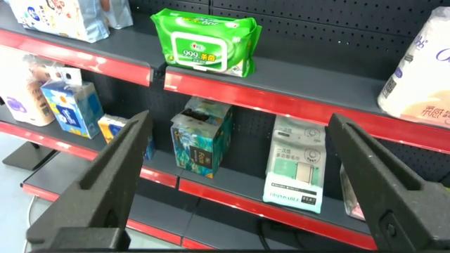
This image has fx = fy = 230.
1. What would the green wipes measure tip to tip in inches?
7 inches
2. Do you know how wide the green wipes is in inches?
4 inches
